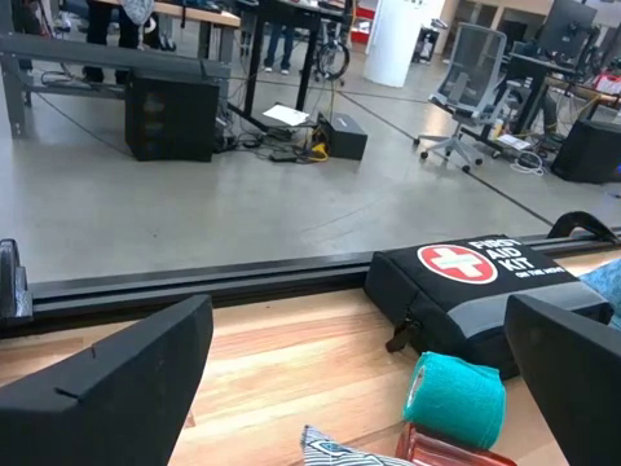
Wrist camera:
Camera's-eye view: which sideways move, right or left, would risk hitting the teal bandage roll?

right

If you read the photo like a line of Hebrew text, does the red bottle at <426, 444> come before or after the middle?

before

